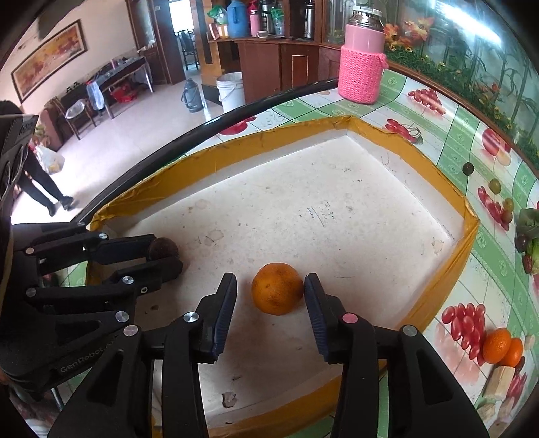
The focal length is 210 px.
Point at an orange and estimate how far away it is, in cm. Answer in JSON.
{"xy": [277, 288], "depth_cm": 11.1}
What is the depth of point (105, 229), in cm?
14.4
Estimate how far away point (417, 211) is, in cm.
16.4
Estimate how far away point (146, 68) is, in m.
2.187
